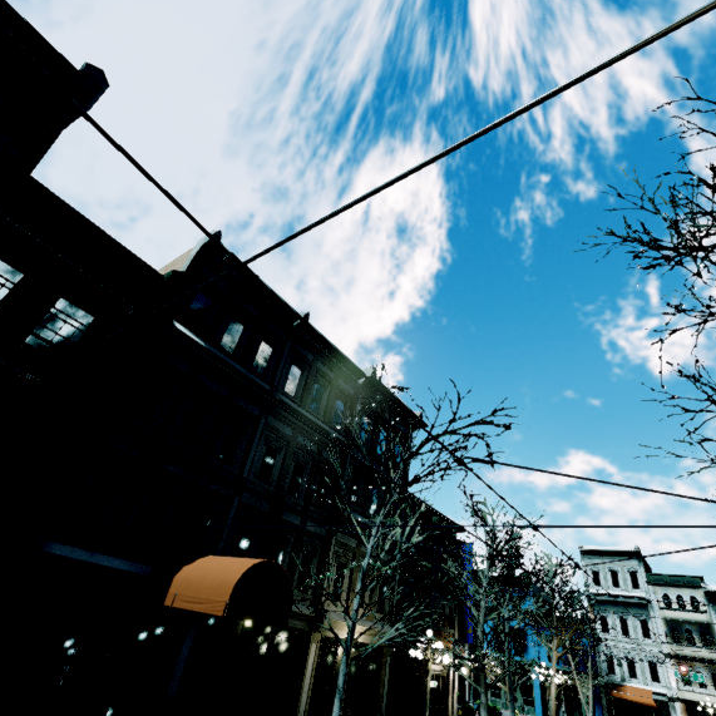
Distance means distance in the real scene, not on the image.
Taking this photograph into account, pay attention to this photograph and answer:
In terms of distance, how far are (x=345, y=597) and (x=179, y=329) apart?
12.5 metres

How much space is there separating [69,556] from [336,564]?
998 centimetres

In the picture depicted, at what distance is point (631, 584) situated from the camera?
1502 inches

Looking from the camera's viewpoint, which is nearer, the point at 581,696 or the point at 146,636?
the point at 146,636

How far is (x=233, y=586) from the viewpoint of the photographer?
8.97 metres

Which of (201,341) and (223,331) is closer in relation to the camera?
(201,341)

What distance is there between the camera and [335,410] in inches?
767

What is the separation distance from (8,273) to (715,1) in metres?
13.1

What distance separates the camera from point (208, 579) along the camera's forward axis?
956 cm

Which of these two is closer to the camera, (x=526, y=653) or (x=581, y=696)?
(x=581, y=696)

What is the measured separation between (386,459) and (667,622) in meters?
34.1

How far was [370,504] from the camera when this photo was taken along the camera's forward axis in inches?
769

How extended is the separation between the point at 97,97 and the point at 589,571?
51390 mm

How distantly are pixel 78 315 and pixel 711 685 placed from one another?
48.1m

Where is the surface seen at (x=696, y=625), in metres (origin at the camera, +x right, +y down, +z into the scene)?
(28.64, 22.55, 34.38)

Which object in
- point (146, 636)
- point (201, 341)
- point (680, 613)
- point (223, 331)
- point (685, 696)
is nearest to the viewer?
point (146, 636)

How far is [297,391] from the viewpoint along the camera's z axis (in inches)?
695

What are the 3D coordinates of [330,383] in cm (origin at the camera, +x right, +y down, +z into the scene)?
(-135, 118, 1954)

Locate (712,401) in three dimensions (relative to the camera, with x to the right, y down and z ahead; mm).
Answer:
(9410, 1149, 10569)

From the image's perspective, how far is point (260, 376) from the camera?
16.1 m

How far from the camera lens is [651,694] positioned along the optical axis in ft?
109

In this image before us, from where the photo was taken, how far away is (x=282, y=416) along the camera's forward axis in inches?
646

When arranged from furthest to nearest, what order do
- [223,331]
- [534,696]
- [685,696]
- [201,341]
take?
[534,696], [685,696], [223,331], [201,341]
